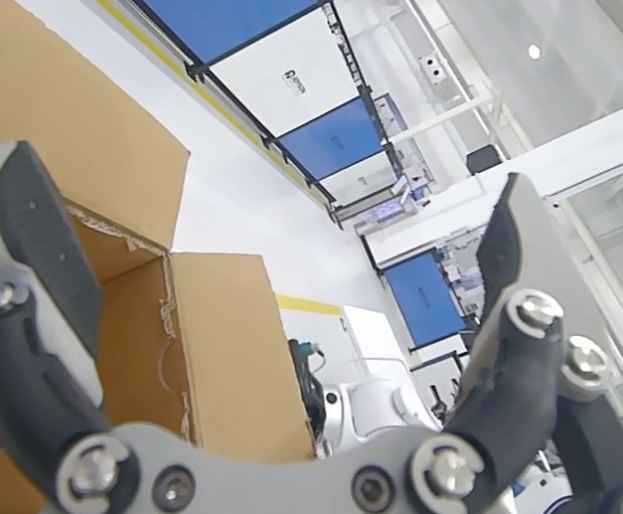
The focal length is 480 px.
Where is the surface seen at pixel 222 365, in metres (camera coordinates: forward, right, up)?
(0.509, -0.091, -0.109)

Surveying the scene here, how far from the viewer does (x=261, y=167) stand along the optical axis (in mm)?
4085

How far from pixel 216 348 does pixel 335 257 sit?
5.073 meters

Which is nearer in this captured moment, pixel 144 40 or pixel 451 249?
pixel 144 40

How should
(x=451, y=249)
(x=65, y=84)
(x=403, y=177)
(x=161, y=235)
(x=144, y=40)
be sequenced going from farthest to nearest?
(x=451, y=249)
(x=403, y=177)
(x=144, y=40)
(x=161, y=235)
(x=65, y=84)

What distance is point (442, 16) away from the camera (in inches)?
363.67

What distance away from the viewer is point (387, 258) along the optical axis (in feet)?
25.987

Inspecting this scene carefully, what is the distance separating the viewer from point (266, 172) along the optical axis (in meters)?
4.227

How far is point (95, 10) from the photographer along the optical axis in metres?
2.152

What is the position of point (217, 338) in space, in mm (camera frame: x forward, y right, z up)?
(518, -99, -84)

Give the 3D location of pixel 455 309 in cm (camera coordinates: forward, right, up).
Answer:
(783.8, 222.0, -78.2)

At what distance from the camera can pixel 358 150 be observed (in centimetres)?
525.1

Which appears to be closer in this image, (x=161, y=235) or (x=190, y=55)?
(x=161, y=235)

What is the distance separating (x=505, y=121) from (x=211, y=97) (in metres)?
7.319

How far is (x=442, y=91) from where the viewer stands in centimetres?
891.0

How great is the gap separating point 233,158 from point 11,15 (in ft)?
10.565

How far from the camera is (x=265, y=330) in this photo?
0.569 metres

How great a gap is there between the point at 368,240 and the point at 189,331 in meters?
7.612

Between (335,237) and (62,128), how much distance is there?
5714mm

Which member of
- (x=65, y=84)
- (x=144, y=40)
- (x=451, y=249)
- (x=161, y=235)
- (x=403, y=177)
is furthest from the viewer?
(x=451, y=249)

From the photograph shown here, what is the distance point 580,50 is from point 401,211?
4.100 m

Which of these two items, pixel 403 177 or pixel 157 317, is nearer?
pixel 157 317

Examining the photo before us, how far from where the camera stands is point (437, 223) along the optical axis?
7747 millimetres
